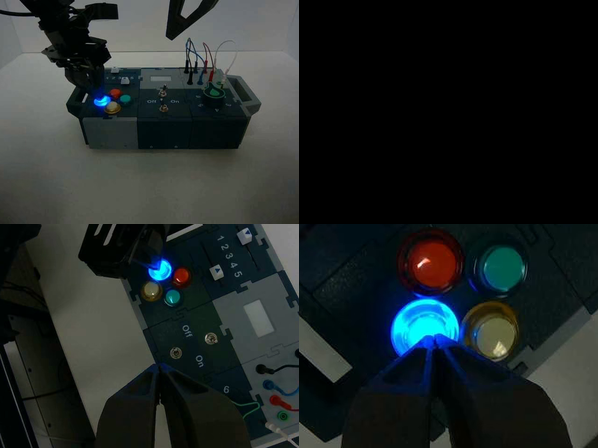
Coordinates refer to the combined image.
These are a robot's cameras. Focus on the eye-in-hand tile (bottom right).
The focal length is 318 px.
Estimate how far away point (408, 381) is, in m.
0.09
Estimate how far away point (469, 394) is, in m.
0.08
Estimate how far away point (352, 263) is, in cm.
14.0
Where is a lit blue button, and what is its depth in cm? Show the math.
Location: (423, 323)
Edges: (390, 332), (455, 315)
Span in pixels = √((455 - 390)² + (332 - 315)²) = 67 px
True span ≈ 3.1 cm
Distance from the camera = focal length × true span / span in pixels = 318 × 3.1 / 67 = 14.7 cm
